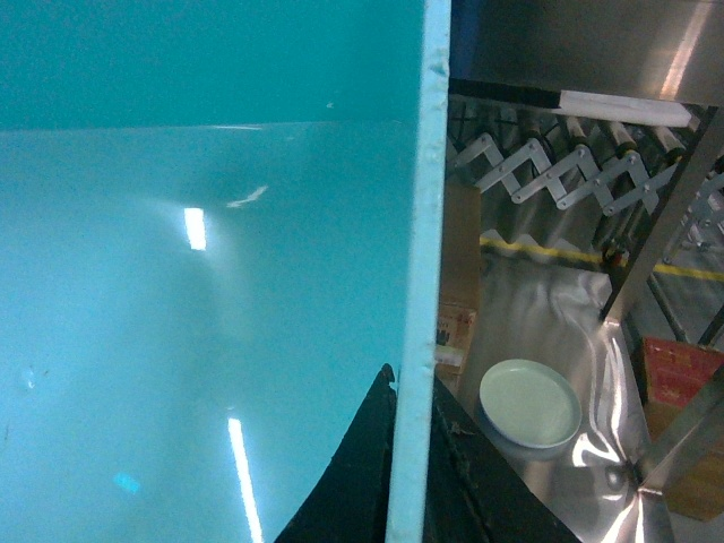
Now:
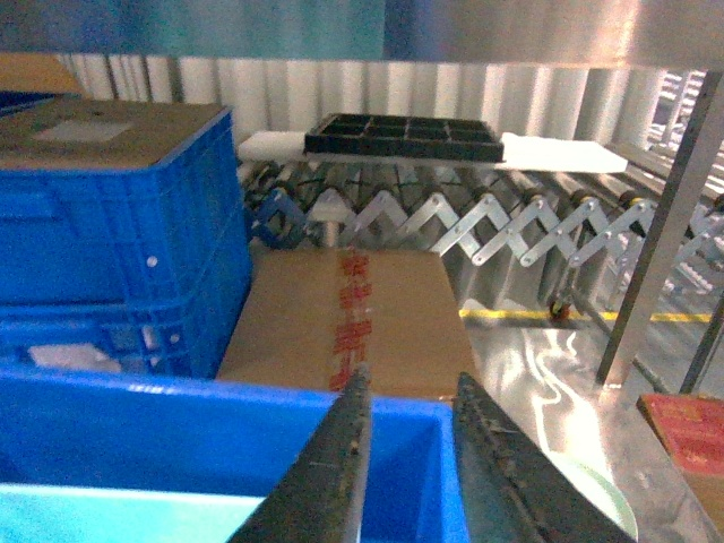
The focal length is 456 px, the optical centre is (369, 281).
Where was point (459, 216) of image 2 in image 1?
[504, 157]
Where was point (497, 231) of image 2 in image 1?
[538, 174]
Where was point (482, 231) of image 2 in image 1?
[525, 172]
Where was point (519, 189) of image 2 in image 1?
[570, 136]
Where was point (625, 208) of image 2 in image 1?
[668, 164]
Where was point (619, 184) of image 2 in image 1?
[673, 140]
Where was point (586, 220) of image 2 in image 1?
[626, 172]
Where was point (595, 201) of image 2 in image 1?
[637, 156]
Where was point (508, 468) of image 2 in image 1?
on the gripper
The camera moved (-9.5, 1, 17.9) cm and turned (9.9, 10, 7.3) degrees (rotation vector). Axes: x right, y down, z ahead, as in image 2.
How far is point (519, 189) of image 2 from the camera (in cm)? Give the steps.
Same point in image 1: (570, 136)
Lens distortion: small
With the camera's turn undone = (570, 136) rotated by (-9.9, -10, -7.3) degrees = (462, 207)
Parallax in x = 462 - 519 = -57 px
Pixels from centre = 462 - 369 = 93 px
Depth = (focal length * move right - pixels from centre * move ahead) / parallax = (456 * (-9.5) - 93 * 17.9) / (-57) = (-4332 - 1664.7) / (-57) = -5996.7 / (-57) = 105.2 cm
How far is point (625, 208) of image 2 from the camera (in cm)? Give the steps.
Same point in image 1: (668, 164)
Lens distortion: small
With the camera's turn undone = (668, 164) rotated by (-9.9, -10, -7.3) degrees = (548, 224)
Parallax in x = 548 - 625 = -77 px
Pixels from centre = 548 - 369 = 179 px
Depth = (focal length * move right - pixels from centre * move ahead) / parallax = (456 * (-9.5) - 179 * 17.9) / (-77) = (-4332 - 3204.1) / (-77) = -7536.1 / (-77) = 97.9 cm
